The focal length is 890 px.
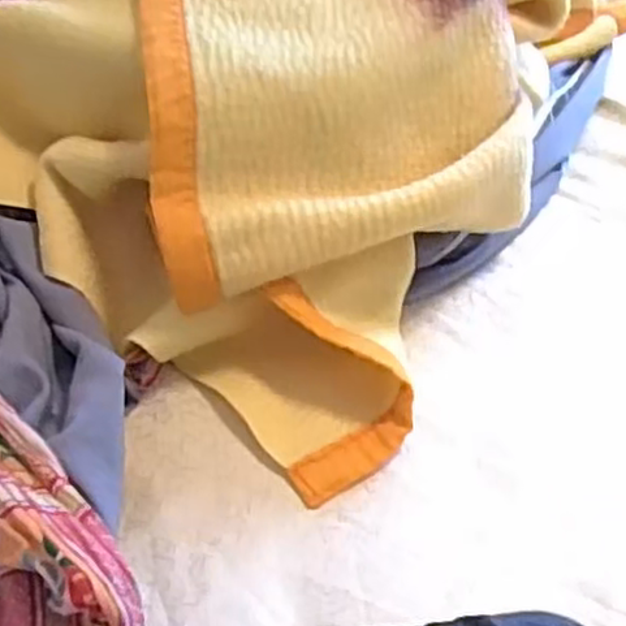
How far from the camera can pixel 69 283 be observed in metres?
0.657

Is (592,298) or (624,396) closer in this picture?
(624,396)

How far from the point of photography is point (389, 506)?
59.3 cm

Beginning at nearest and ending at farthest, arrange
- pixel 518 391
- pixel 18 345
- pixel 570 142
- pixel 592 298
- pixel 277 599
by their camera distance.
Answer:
pixel 277 599 < pixel 18 345 < pixel 518 391 < pixel 592 298 < pixel 570 142

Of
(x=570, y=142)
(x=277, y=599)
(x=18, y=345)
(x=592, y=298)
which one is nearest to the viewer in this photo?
(x=277, y=599)

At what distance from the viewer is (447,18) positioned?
69.0 centimetres

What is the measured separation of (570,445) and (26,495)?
367 millimetres

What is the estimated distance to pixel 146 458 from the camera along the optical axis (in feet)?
2.036

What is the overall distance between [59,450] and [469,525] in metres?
0.265

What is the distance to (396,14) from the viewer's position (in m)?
0.687

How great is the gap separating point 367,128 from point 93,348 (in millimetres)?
262

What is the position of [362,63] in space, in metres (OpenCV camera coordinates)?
(0.037, -0.187, 0.663)

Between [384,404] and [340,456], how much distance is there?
5.5 cm

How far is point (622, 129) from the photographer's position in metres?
0.925

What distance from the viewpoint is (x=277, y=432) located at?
2.082ft

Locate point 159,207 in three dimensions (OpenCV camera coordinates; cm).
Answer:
(-10.7, -7.3, 61.4)

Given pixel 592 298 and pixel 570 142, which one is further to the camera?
pixel 570 142

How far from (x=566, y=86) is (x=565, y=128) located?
0.081 m

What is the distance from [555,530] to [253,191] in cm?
31.2

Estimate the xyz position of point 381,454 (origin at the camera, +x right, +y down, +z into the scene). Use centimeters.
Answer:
(4.8, 9.9, 62.0)

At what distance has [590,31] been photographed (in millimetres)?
1002

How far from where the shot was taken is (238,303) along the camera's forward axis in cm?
68.5

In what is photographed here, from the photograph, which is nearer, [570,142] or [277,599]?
[277,599]
